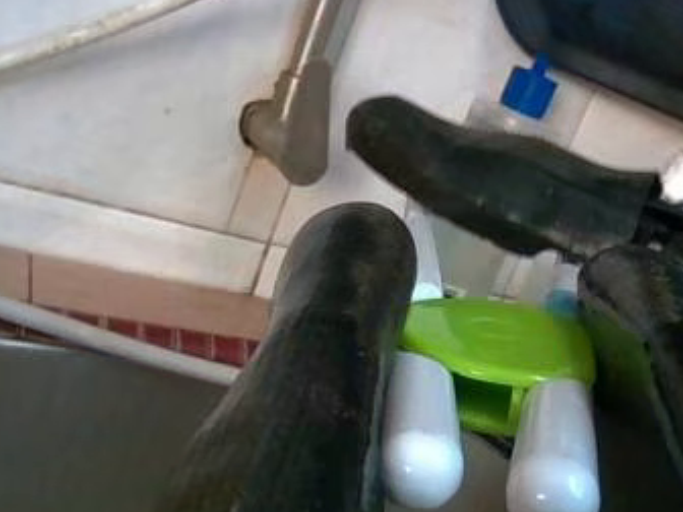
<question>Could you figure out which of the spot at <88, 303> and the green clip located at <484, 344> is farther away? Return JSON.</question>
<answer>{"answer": "spot at <88, 303>"}</answer>
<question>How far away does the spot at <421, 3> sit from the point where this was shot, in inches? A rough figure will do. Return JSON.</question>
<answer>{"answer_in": 20}</answer>
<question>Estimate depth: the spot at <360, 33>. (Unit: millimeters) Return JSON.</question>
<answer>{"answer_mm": 500}</answer>
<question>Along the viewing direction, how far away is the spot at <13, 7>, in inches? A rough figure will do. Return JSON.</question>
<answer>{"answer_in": 17}</answer>
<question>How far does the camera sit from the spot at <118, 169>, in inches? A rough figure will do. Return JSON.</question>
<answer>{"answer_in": 19}</answer>
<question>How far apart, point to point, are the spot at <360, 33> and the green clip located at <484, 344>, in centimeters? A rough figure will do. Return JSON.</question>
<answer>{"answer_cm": 43}</answer>
